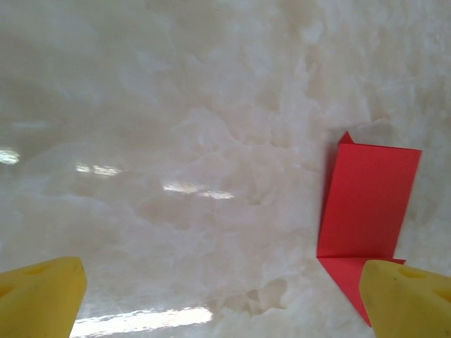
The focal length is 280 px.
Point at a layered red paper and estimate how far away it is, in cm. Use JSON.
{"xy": [373, 176], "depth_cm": 22.0}
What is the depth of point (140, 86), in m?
0.148
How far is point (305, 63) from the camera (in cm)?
20.6
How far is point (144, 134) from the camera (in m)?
0.152
